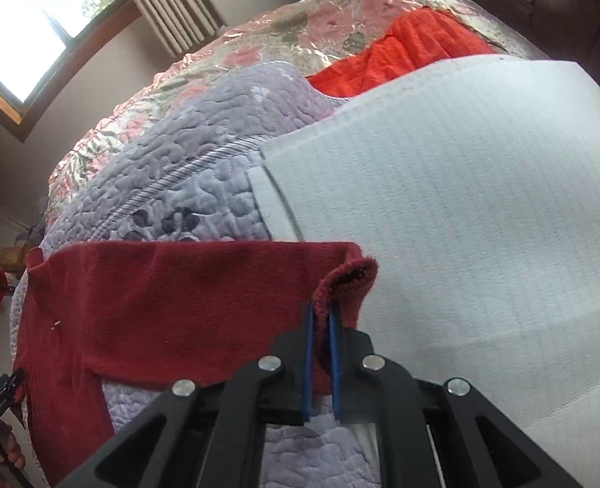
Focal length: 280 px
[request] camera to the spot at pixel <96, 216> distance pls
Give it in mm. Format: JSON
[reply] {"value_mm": 286}
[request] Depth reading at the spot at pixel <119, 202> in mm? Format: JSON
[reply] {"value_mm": 283}
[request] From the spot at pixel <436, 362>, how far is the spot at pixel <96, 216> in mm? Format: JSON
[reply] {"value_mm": 395}
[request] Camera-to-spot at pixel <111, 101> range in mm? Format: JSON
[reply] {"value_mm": 1294}
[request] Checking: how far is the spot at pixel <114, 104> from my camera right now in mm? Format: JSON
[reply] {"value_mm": 1322}
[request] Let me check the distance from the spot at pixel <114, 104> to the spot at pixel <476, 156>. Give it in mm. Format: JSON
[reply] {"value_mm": 1949}
